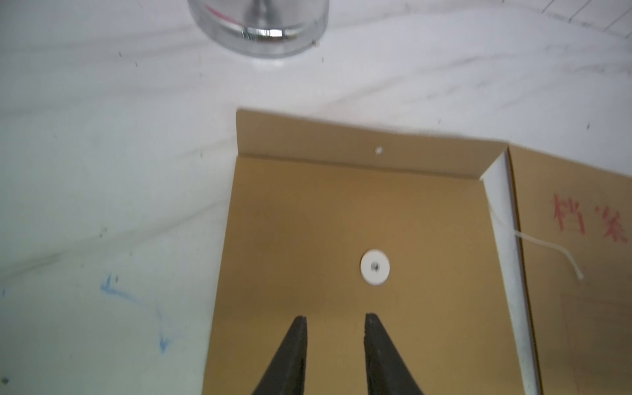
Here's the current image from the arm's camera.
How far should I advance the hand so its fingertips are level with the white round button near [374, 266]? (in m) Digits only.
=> 0.07
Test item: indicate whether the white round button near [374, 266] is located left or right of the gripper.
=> right
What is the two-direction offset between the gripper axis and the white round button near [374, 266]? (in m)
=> right 0.04, down 0.04
